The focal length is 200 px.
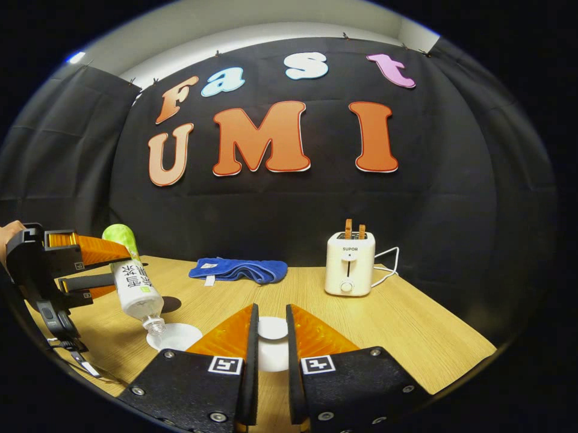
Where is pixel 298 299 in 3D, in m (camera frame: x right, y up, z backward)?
(0.027, -0.231, -0.436)

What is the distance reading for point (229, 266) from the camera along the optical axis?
64.1 cm

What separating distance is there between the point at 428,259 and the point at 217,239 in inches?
31.32

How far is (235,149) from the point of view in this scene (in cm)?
65.8

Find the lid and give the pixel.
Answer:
[272, 328]

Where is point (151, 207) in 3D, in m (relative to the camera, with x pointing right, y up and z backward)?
(-0.641, 0.055, -0.736)

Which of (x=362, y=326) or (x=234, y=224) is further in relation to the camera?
(x=234, y=224)

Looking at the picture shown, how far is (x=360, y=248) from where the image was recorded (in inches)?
15.75

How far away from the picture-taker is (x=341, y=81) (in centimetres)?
55.0

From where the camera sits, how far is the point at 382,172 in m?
0.555

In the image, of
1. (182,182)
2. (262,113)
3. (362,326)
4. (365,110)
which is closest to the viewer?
(362,326)

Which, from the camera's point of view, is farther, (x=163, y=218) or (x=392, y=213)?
(x=163, y=218)

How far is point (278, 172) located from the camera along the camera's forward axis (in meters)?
0.632

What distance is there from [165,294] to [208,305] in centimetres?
15.7

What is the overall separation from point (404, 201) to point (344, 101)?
17.38 inches

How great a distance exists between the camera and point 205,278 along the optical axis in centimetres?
56.3

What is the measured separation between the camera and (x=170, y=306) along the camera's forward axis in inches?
14.04

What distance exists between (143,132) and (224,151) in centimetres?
61.8
